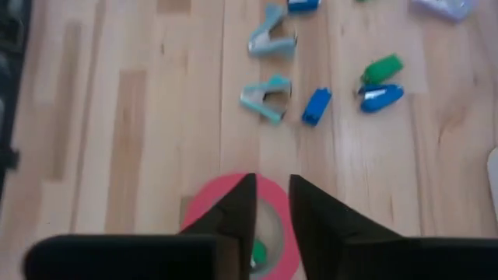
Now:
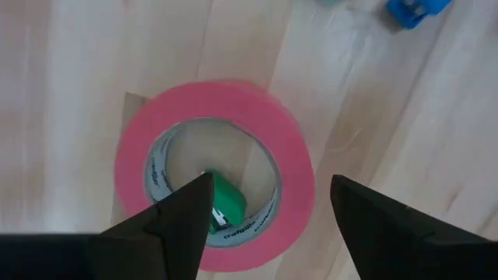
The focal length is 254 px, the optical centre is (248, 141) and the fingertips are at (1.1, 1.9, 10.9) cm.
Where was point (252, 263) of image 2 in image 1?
out of view
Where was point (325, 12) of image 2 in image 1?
[276, 128]
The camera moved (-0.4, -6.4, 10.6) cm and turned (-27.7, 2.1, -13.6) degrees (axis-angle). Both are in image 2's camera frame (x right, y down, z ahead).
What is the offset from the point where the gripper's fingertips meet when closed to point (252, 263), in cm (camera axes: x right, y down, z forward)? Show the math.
In image 1: out of view, so can't triangulate
Depth: about 15.7 cm
Right of the camera = (x - centre x) * depth / focal length = (252 - 248) * 15.7 / 254 = 0.2 cm
Down from the camera = (y - centre y) * depth / focal length = (263 - 141) * 15.7 / 254 = 7.5 cm
Offset = (right, down, depth) - fingertips = (0.2, 7.5, 15.7) - (1.1, 1.9, 10.9) = (-0.9, 5.6, 4.8) cm
Would the fingertips close on that exact spot? no
